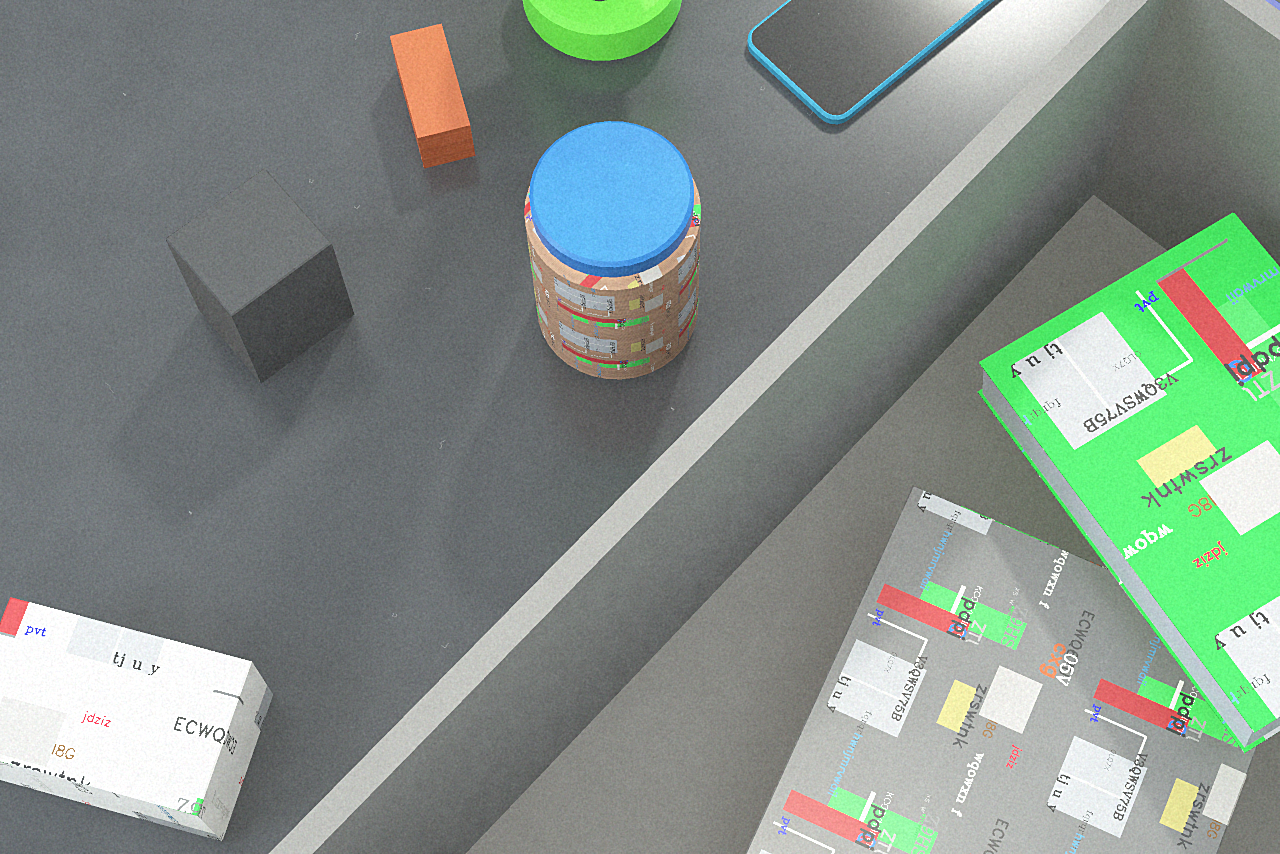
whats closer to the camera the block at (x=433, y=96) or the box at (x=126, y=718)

box

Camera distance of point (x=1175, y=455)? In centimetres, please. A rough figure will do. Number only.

102

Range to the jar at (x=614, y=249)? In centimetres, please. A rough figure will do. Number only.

104

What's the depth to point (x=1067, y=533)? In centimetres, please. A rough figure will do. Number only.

112

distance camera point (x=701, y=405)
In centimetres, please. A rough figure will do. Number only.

115

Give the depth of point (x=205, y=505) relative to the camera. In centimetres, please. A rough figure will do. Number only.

113

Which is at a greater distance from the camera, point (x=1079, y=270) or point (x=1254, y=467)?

point (x=1079, y=270)

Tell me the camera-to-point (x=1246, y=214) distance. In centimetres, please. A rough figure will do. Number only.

110

